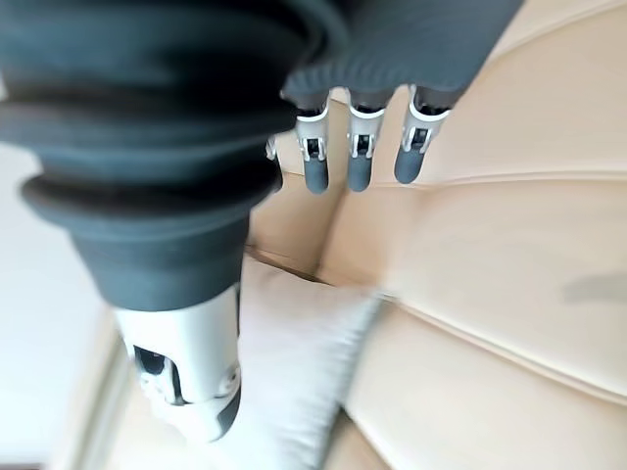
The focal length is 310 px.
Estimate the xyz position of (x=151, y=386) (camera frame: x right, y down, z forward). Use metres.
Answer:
(-0.038, 0.035, 0.079)

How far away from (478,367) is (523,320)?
69 mm

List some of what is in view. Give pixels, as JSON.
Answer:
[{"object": "white cushion", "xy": [293, 362]}]

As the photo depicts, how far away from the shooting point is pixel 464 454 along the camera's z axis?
0.322 metres

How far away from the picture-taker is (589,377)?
259 millimetres

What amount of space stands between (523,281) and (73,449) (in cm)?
98.3

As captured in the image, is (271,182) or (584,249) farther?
(584,249)

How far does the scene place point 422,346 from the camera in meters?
0.396

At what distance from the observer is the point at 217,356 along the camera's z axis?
0.253ft

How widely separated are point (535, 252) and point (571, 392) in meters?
0.130

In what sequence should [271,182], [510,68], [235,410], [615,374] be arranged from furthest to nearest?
[510,68] > [615,374] > [235,410] > [271,182]

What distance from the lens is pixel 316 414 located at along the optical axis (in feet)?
1.566

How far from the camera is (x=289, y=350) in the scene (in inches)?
19.27

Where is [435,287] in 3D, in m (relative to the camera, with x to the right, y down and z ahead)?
(0.177, 0.050, 0.402)

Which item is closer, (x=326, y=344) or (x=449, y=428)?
(x=449, y=428)

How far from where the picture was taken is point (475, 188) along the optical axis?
38.8 centimetres

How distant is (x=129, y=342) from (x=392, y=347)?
0.423 meters

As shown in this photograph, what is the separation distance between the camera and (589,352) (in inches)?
10.32
